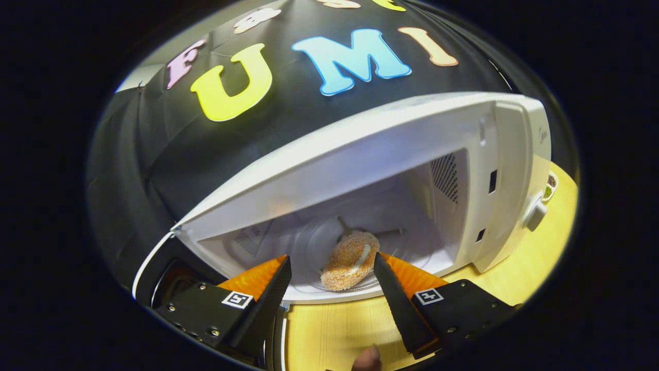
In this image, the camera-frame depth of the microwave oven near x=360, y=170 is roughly eight centimetres.
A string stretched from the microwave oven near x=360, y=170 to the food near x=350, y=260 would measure eighteen centimetres.
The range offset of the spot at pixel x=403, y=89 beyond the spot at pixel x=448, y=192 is twenty-six centimetres.
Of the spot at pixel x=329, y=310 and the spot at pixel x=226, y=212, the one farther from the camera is the spot at pixel x=329, y=310.
